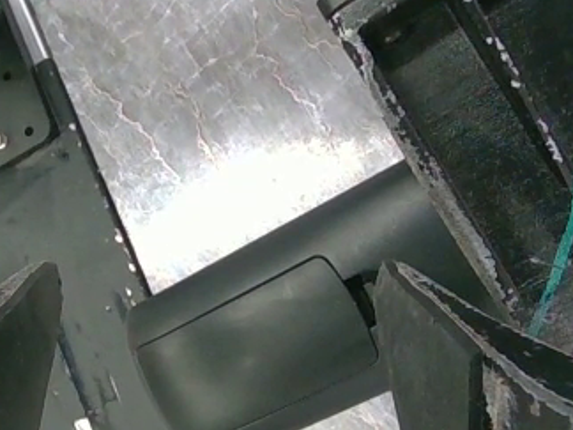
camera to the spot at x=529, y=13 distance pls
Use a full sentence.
Looking through the camera, the spot at x=529, y=13 is about 140 millimeters away.
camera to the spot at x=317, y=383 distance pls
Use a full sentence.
Looking through the camera, the spot at x=317, y=383 is about 164 millimeters away.
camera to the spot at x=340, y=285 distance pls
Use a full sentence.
Looking through the camera, the spot at x=340, y=285 is about 157 millimeters away.
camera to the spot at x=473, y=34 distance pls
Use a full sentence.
Looking through the camera, the spot at x=473, y=34 is about 138 millimeters away.
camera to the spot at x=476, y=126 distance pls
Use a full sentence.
Looking through the camera, the spot at x=476, y=126 is about 144 millimeters away.
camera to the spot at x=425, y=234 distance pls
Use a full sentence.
Looking through the camera, the spot at x=425, y=234 is about 155 millimeters away.
